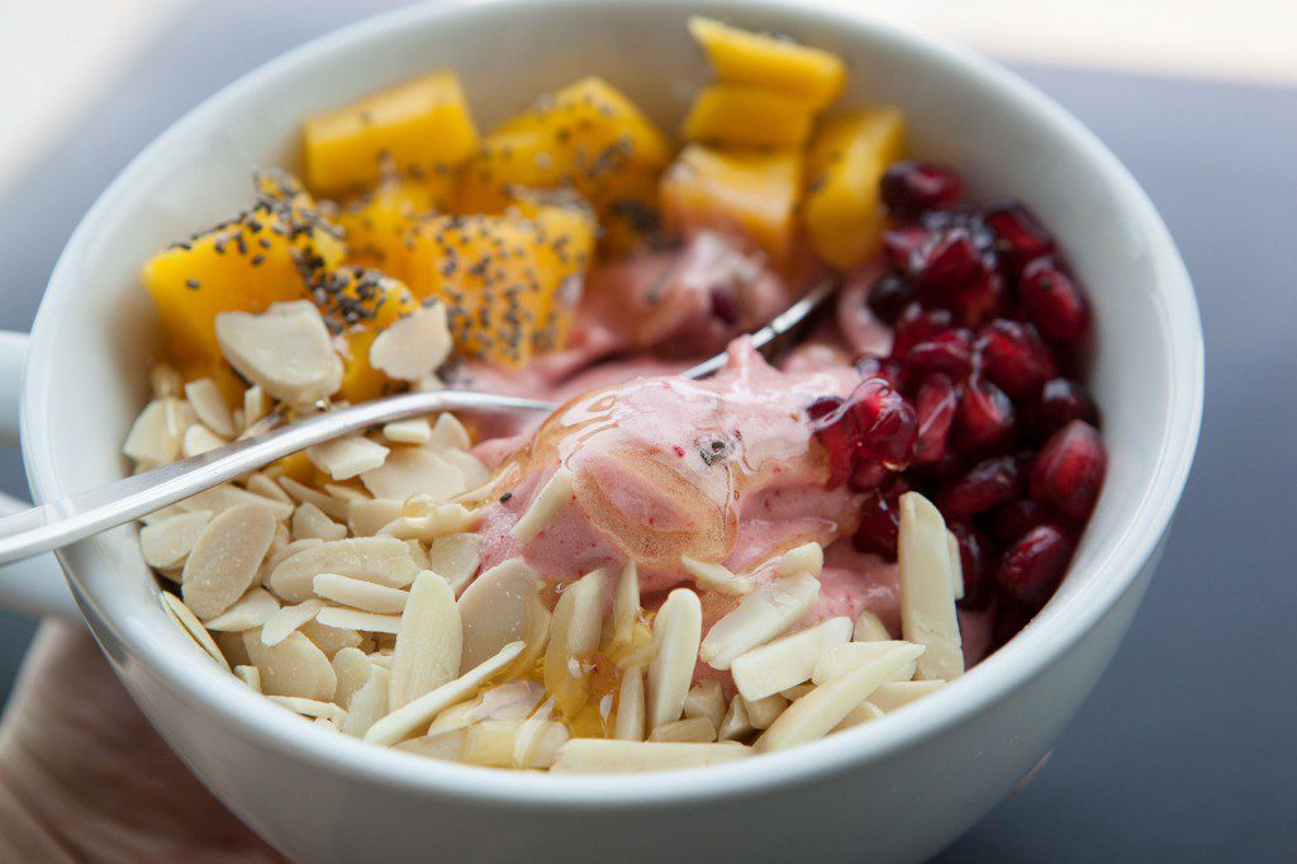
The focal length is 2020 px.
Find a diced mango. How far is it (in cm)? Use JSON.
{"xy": [238, 266], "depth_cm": 24.4}
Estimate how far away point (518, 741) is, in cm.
19.9
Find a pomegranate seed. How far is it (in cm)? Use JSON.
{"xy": [1070, 470], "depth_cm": 22.8}
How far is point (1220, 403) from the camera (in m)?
0.29
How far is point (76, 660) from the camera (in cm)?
25.6
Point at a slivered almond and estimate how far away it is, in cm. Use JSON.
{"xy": [641, 756], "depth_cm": 19.8}
